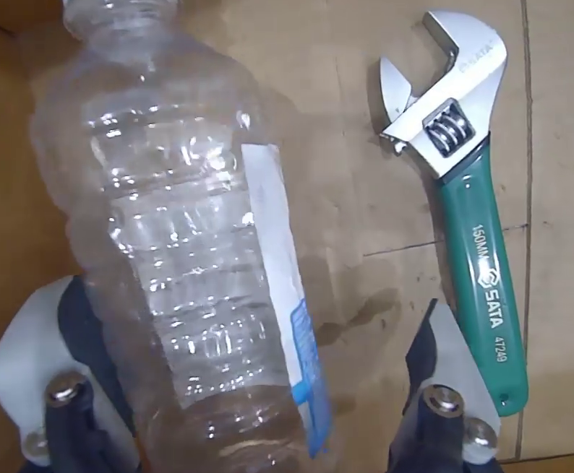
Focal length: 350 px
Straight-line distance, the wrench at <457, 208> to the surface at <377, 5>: 0.071 m.
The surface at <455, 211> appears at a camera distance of 0.128 m.
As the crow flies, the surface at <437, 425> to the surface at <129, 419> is 0.075 m.
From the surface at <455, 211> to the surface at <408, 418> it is 0.077 m.
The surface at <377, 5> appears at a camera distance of 0.121 m.
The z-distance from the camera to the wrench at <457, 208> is 0.127 m.
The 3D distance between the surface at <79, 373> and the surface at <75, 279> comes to 0.034 m.
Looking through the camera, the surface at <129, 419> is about 0.080 m away.
